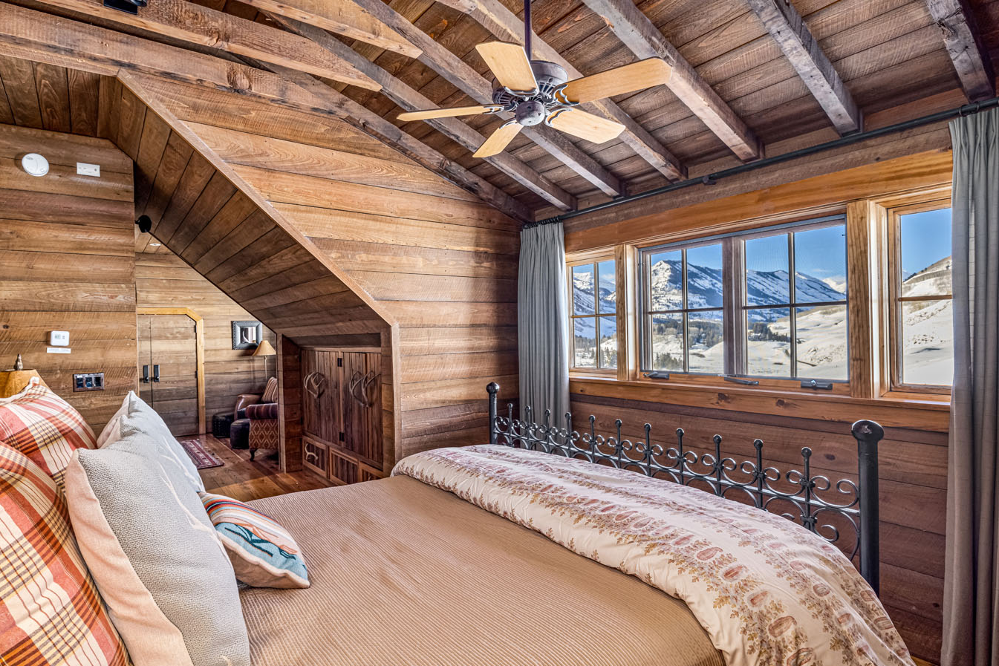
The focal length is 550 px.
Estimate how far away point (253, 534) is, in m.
1.316
